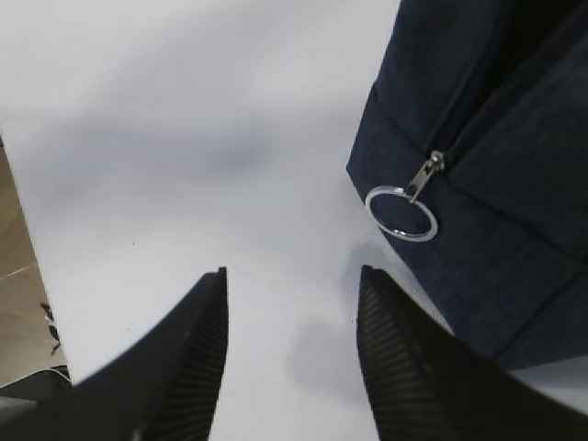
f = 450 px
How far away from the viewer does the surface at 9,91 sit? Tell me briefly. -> Looks like 0.332 m.
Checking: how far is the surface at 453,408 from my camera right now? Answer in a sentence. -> It's 0.062 m away.
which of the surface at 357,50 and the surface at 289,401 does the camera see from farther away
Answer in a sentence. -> The surface at 357,50 is deeper.
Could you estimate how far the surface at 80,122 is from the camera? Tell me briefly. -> 0.312 m or so.
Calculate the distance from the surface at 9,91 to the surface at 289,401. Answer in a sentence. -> It comes to 0.296 m.
